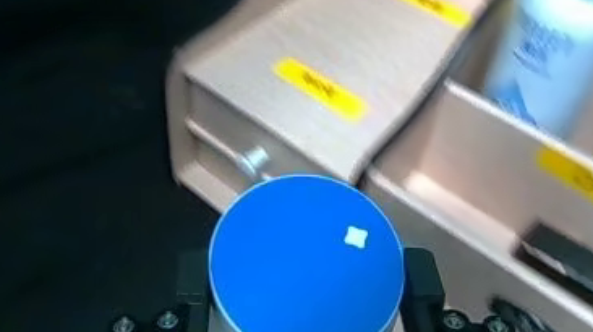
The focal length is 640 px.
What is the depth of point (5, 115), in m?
0.396
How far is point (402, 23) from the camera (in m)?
0.359
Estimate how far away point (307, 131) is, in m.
0.291
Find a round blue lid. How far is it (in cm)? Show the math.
Position in the image: (305, 269)
Edge pixels: (209, 268), (402, 268)
Size in pixels = 402 - 209 = 193 px
Real size ~ 4.6 cm
Depth = focal length * real size / size in pixels = 640 * 4.6 / 193 = 15.3 cm
